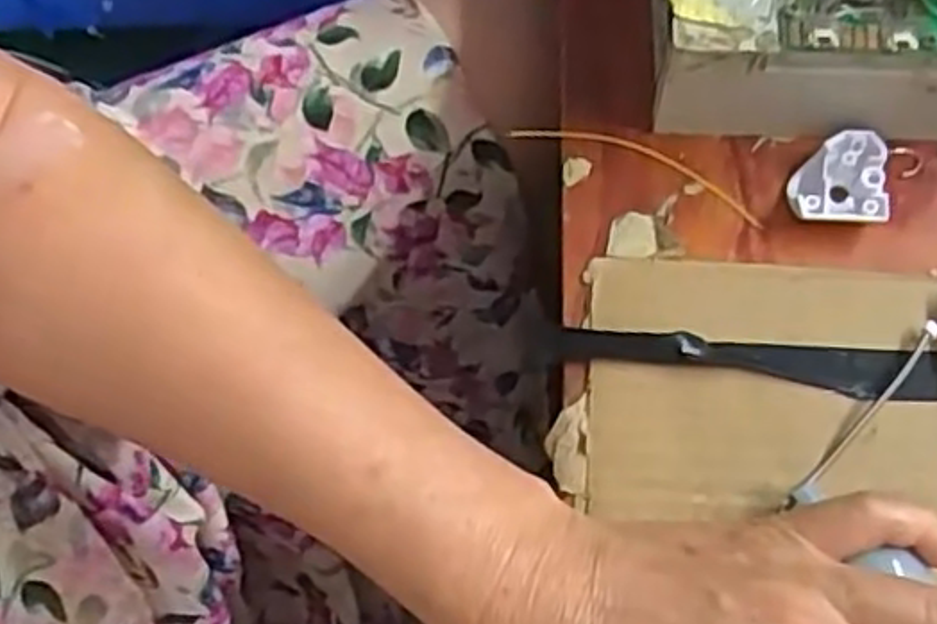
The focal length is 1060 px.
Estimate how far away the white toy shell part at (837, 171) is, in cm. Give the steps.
Edge pixels: (784, 191), (888, 191)
Actual size ≈ 3.6 cm
Size in pixels = 888 - 784 = 104 px
Distance from the camera = focal length * actual size / size in pixels = 1060 * 3.6 / 104 = 36.7 cm
